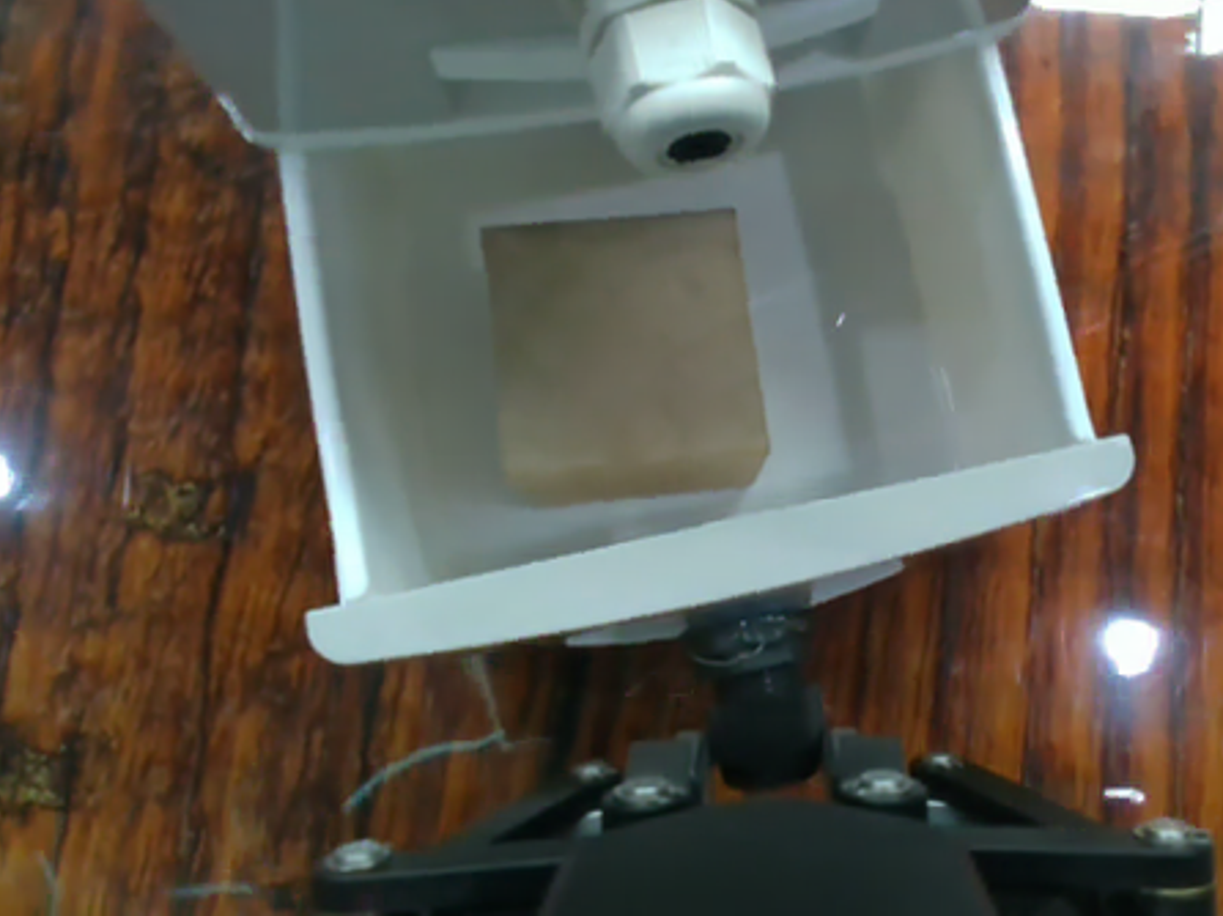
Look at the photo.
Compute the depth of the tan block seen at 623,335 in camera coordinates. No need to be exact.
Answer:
roughly 27 cm
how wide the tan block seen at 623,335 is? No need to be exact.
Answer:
roughly 6 cm
